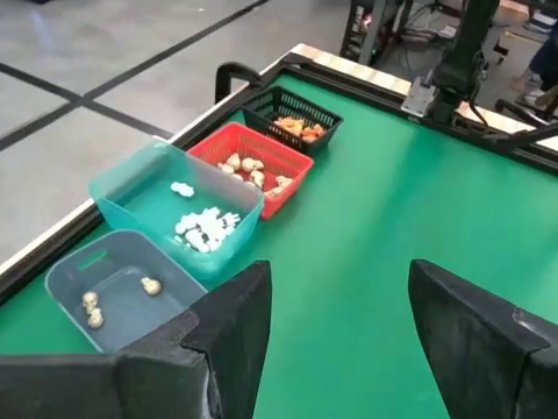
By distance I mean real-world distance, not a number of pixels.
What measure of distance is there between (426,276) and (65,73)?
2553 millimetres

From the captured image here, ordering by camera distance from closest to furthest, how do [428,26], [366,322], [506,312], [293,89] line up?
[506,312] < [366,322] < [293,89] < [428,26]

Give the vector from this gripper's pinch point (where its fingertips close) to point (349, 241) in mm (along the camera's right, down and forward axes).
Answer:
(84, 26, 429)

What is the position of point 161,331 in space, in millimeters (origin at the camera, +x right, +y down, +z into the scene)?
(-21, 21, 68)

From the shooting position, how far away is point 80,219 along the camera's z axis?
1.581 feet

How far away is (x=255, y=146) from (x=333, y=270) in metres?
0.23

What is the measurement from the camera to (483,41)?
0.62 meters

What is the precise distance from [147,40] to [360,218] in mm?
2545

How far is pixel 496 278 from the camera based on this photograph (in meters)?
0.53

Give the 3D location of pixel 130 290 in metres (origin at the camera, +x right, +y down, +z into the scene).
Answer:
(-0.167, 0.091, 0.436)

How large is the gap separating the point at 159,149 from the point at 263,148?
0.505 ft

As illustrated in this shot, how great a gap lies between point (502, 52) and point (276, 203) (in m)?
3.14

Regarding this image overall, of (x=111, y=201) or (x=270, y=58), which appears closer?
(x=111, y=201)

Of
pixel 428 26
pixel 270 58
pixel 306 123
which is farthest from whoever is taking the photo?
pixel 428 26

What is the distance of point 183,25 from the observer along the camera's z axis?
2867 millimetres

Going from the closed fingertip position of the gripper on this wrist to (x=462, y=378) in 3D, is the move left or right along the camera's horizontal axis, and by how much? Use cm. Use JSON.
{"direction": "right", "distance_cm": 2.0}

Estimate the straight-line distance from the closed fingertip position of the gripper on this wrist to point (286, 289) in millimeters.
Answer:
370

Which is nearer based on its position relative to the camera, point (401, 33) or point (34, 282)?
point (34, 282)

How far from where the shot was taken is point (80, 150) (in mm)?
1763

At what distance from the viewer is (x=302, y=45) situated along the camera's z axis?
0.99m

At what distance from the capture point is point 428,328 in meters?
0.09

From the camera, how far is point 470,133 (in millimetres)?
767

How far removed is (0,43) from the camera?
90.60 inches

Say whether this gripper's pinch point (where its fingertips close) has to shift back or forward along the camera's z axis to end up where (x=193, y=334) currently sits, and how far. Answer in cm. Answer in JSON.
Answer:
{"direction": "back", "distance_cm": 4.3}

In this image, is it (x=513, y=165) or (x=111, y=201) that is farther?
(x=513, y=165)

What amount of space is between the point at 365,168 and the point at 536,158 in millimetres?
387

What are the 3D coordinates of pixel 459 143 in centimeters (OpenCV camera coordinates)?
(37.9, -13.8, 76.3)
